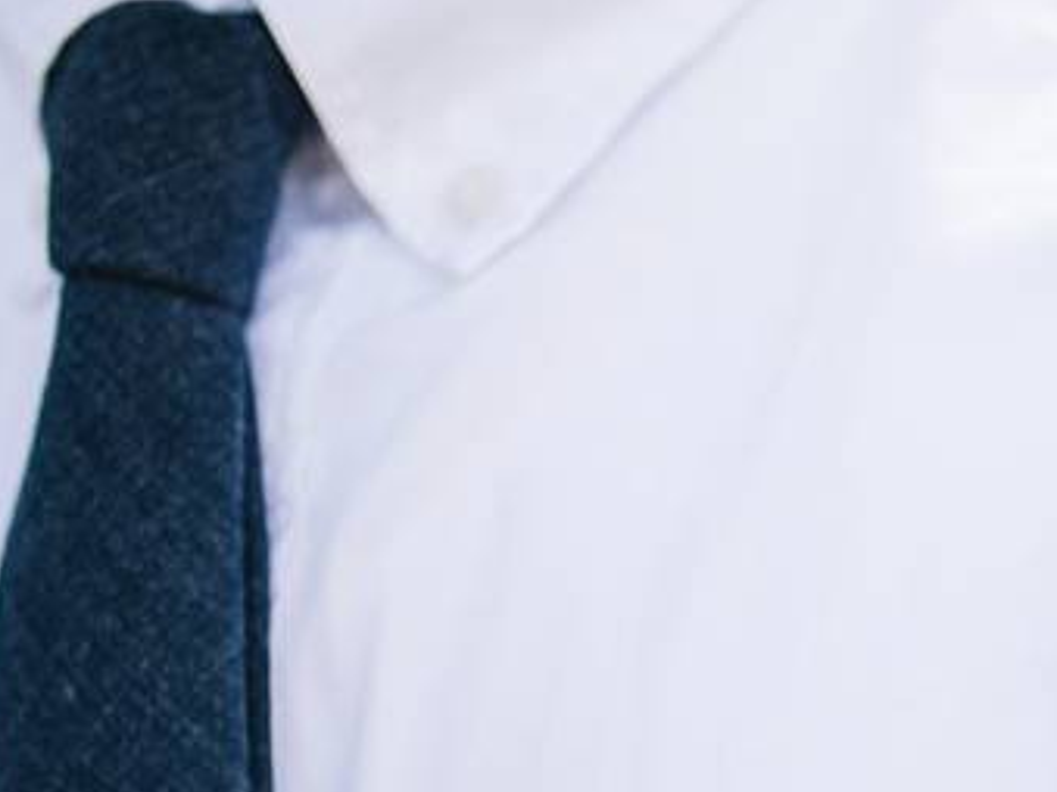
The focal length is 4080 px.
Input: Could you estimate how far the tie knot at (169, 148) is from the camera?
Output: Its depth is about 73.1 cm.
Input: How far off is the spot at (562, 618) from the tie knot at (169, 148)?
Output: That's roughly 11.4 cm.
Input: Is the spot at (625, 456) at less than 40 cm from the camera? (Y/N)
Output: N.
